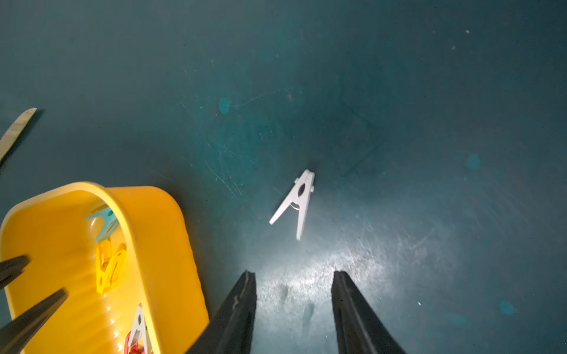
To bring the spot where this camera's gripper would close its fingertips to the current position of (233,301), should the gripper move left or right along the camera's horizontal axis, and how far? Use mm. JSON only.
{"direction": "left", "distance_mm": 24}

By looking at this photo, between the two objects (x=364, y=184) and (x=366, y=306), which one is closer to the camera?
(x=366, y=306)

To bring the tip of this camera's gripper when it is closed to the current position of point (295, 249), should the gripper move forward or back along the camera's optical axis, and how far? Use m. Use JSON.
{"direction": "forward", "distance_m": 0.090}

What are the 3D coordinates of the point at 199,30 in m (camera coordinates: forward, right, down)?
(0.201, -0.086, -0.136)

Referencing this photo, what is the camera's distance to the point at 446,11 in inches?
5.92

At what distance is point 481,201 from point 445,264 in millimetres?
53

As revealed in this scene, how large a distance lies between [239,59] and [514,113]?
0.22 m

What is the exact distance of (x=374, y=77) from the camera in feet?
0.54

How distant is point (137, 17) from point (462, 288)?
1.288 feet

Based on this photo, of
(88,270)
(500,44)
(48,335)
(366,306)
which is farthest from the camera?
(88,270)

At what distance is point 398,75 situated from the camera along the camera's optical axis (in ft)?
0.52

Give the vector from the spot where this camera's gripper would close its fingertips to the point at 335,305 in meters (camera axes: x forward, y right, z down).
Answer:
(0.015, 0.023, 0.016)

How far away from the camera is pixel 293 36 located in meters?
0.18

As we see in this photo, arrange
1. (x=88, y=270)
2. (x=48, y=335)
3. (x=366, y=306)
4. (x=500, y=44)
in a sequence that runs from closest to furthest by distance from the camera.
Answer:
(x=366, y=306), (x=500, y=44), (x=48, y=335), (x=88, y=270)

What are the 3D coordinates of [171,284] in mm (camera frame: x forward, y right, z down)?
(170, -97, 87)

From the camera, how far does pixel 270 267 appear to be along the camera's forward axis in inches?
7.52

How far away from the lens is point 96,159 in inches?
9.48

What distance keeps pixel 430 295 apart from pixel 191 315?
0.21 m

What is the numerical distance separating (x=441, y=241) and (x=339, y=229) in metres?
0.08

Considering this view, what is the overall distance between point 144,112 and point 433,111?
11.05 inches

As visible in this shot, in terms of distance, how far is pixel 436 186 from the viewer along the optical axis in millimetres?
156

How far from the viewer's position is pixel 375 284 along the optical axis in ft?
0.55

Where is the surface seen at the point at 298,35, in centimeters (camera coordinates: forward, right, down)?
(17.8, 1.2, -11.6)

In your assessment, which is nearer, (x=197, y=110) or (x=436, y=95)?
(x=436, y=95)

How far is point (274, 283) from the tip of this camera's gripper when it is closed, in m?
0.11

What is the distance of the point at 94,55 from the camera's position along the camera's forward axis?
9.27 inches

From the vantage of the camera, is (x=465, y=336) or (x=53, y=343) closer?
(x=465, y=336)
